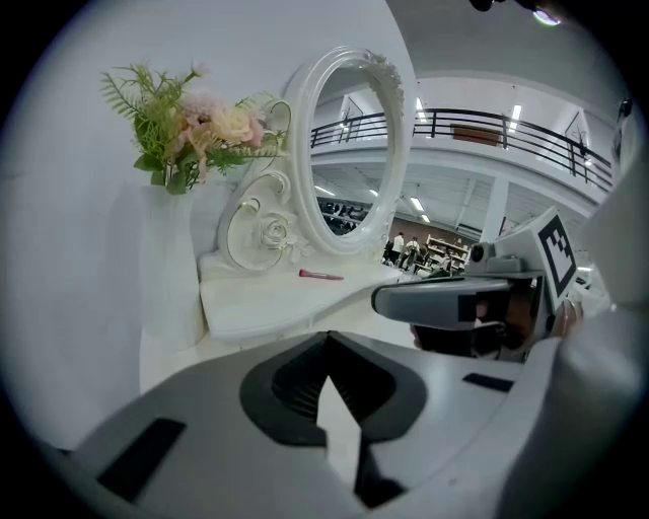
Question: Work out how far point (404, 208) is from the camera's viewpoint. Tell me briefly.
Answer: Around 157.3 inches.

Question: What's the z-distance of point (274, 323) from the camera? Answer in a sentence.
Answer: It's 7.3 inches away.

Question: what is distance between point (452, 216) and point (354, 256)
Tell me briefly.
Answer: 180.7 inches or so.

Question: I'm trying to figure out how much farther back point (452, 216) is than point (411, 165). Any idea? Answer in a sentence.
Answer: That's about 39.9 inches.

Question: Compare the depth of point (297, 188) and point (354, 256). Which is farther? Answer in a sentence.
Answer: I think point (354, 256).

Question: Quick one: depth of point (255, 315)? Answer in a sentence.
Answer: That's 7.4 inches.

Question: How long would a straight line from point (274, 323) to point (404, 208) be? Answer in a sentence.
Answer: My estimate is 186.7 inches.

